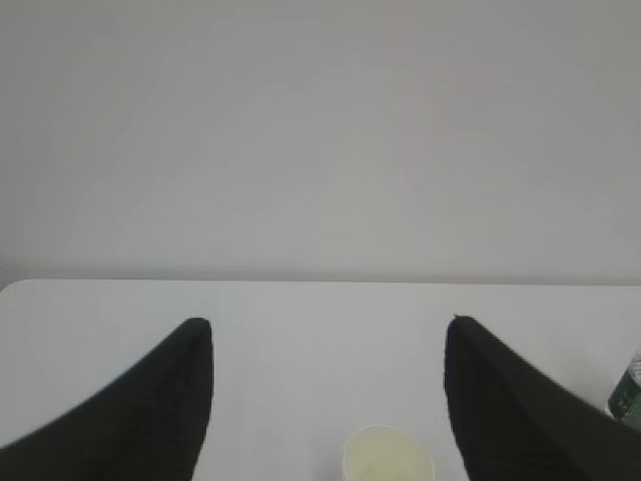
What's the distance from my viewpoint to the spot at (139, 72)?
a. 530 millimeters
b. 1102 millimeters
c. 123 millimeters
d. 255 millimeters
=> a
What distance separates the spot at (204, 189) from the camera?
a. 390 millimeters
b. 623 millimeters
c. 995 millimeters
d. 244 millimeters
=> b
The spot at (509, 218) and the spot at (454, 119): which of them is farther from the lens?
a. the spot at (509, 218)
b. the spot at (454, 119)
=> a
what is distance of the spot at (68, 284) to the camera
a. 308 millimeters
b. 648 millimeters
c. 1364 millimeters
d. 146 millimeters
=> b
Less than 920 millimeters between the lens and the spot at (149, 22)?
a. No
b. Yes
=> b
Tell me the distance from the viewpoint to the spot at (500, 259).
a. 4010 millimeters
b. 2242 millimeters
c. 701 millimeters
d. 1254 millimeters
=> c
